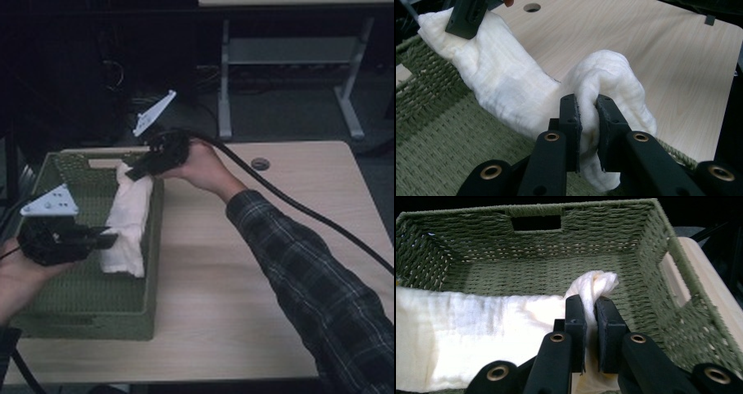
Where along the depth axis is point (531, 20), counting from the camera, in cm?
47.0
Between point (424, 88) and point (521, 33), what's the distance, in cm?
23.9
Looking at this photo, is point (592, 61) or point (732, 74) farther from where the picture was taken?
point (732, 74)
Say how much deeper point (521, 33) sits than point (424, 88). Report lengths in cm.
14.3
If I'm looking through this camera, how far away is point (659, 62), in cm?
39.1
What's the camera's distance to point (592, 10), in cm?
50.1
